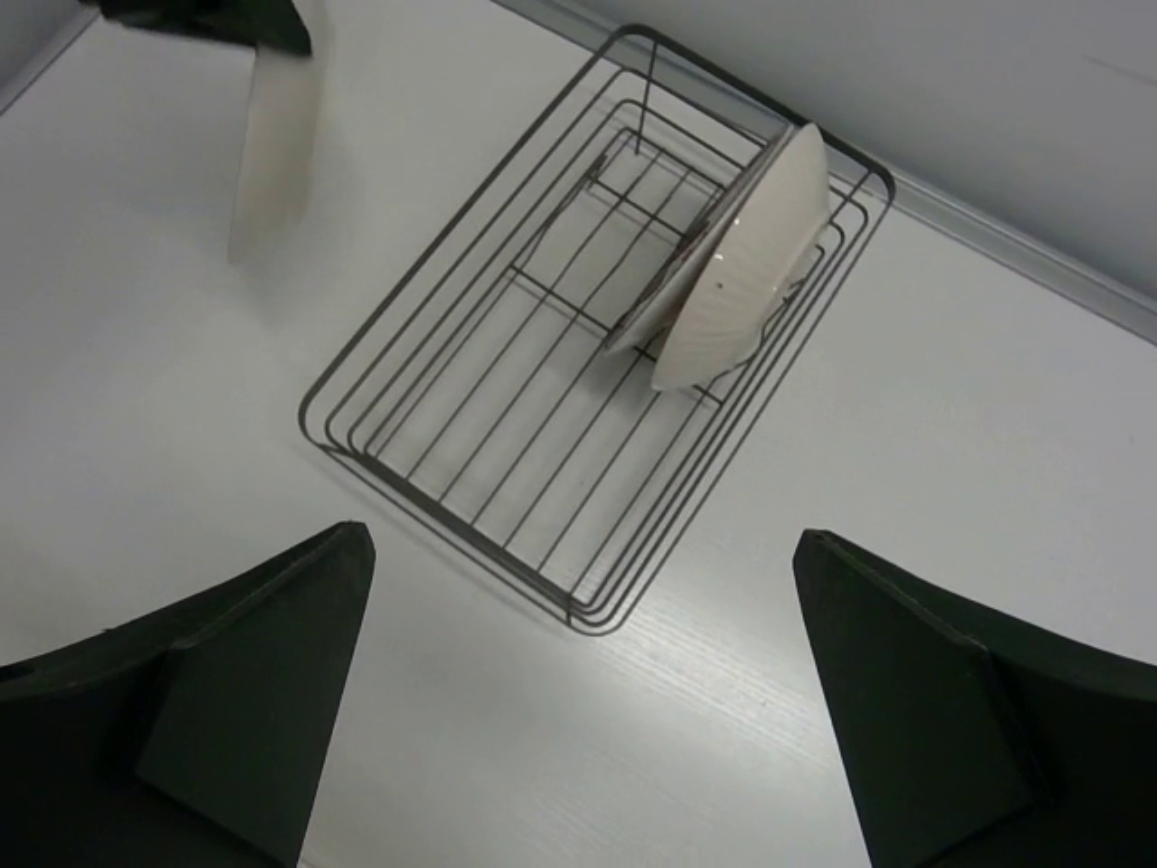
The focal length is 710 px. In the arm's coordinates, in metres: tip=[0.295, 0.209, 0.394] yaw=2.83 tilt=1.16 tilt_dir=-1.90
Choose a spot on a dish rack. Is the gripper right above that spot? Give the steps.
Dish rack: pixel (476, 402)
Spot straight below the gripper: (562, 633)
Error right in the picture ≈ -0.069 m
Error up in the picture ≈ 0.179 m
Picture right, in the arm's axes = (cos(yaw), sin(yaw)) = (cos(2.83), sin(2.83)) = (-0.952, 0.307)
Picture up, in the arm's axes = (-sin(yaw), cos(yaw)) = (-0.307, -0.952)
Move = error right · picture right + error up · picture up = -0.069 · (-0.952, 0.307) + 0.179 · (-0.307, -0.952) = (0.011, -0.192) m
Target = tip + move = (0.295, 0.209) + (0.011, -0.192) = (0.306, 0.017) m
Distance to move = √(0.011² + (-0.192)²) = 0.192 m
Lined up (within 0.02 m)? 0.192 ≥ 0.02, so no
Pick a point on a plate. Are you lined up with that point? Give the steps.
Plate: pixel (742, 288)
Spot straight below the gripper: (562, 633)
Error right in the picture ≈ 0.104 m
Error up in the picture ≈ 0.189 m
Picture right, in the arm's axes = (cos(yaw), sin(yaw)) = (cos(2.83), sin(2.83)) = (-0.952, 0.307)
Picture up, in the arm's axes = (-sin(yaw), cos(yaw)) = (-0.307, -0.952)
Move = error right · picture right + error up · picture up = 0.104 · (-0.952, 0.307) + 0.189 · (-0.307, -0.952) = (-0.157, -0.148) m
Target = tip + move = (0.295, 0.209) + (-0.157, -0.148) = (0.138, 0.061) m
Distance to move = √((-0.157)² + (-0.148)²) = 0.216 m
Lined up (within 0.02 m)? 0.216 ≥ 0.02, so no
